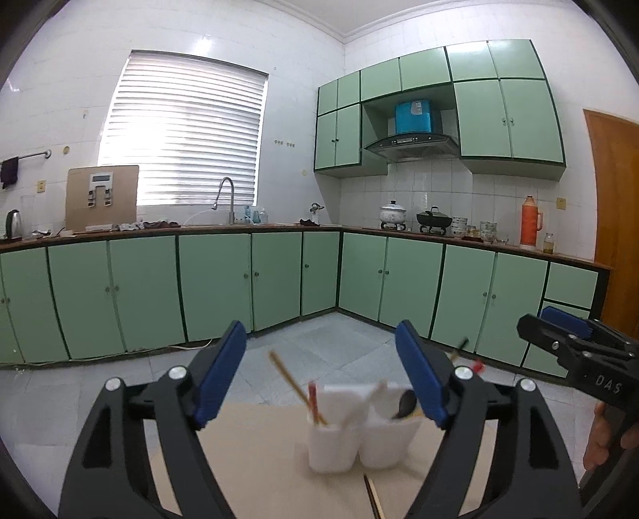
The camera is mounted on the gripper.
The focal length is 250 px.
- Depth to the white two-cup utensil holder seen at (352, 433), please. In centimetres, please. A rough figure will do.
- 23 cm.
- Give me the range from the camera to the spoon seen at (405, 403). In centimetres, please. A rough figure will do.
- 29 cm.
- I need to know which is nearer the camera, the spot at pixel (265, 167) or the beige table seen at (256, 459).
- The beige table seen at (256, 459).
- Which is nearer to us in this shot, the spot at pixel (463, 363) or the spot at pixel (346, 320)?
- The spot at pixel (463, 363).
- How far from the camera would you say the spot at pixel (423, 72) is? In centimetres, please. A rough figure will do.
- 143 cm.
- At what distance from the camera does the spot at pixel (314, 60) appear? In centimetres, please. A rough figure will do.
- 224 cm.
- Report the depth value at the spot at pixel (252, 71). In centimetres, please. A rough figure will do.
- 180 cm.
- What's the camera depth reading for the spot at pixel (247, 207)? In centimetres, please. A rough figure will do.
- 209 cm.
